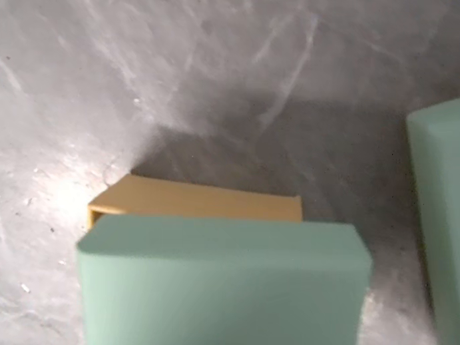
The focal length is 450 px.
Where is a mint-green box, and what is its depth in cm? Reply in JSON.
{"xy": [220, 304], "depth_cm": 7.6}
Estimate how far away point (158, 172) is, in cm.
12.3
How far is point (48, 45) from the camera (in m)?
0.116
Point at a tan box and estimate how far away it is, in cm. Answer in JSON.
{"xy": [136, 196], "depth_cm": 11.2}
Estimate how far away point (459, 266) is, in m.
0.088
